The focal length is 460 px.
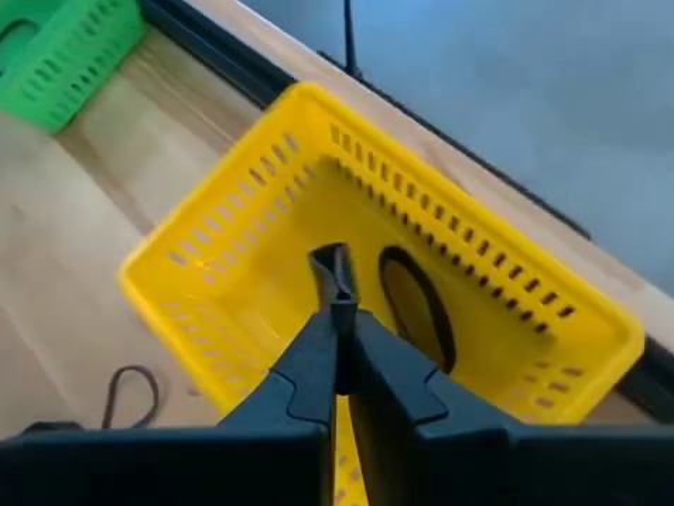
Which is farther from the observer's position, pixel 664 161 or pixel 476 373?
pixel 664 161

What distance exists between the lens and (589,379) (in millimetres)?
144

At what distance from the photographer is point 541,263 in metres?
0.153

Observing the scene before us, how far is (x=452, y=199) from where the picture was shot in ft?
0.541

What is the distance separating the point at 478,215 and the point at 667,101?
81.6 centimetres

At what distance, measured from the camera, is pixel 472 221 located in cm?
16.6

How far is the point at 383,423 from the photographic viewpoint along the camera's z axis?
0.073 m

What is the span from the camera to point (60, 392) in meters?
0.229

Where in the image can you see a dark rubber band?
(416,306)

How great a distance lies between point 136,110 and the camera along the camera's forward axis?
0.269m

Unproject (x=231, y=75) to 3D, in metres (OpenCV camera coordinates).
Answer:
(-0.059, -0.098, 0.251)

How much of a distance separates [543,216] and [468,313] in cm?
5.3

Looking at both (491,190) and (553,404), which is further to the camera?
(491,190)

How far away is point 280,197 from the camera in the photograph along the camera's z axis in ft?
0.712

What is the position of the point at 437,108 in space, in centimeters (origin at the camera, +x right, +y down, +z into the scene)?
(18.0, -26.3, 85.0)

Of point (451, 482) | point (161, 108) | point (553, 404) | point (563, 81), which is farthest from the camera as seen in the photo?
point (563, 81)

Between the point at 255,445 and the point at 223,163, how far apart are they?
0.534 feet

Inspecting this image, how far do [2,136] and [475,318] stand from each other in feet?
1.009

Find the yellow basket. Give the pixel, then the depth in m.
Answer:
(223, 260), 0.213 m
